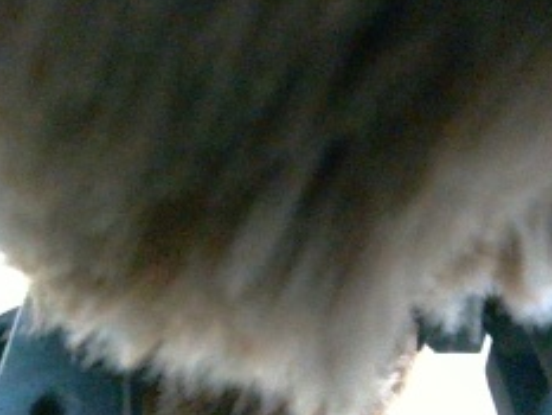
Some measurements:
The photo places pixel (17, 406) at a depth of 54 millimeters.
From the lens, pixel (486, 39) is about 44 millimeters away.
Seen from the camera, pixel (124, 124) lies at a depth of 48 millimeters.
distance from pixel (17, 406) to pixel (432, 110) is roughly 51 millimeters
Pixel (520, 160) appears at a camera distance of 48 millimeters.
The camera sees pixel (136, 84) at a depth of 46 millimeters.
